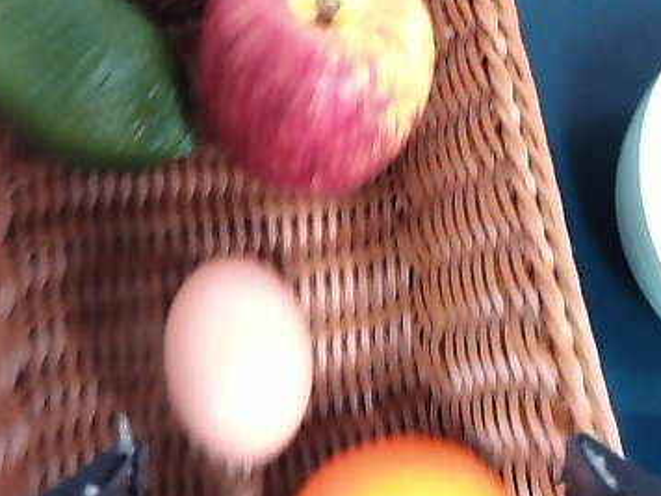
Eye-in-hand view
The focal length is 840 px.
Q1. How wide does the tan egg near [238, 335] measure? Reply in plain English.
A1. The tan egg near [238, 335] is roughly 4.3cm across.

